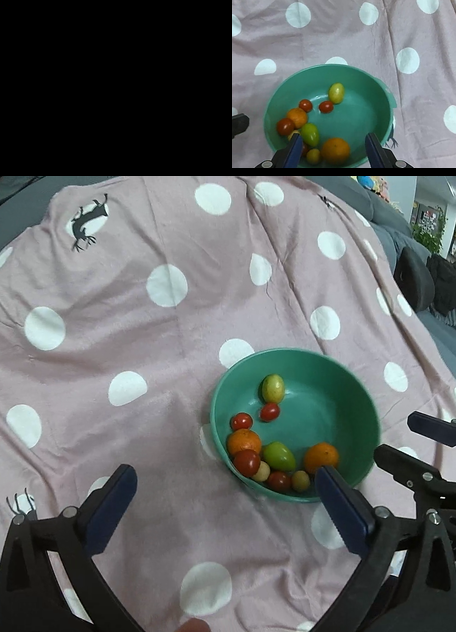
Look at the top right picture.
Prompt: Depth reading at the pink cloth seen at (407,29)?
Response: approximately 32.8 centimeters

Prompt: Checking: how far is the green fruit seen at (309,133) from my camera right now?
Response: approximately 24.8 centimeters

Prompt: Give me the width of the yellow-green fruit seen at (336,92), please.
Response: approximately 3.4 centimeters

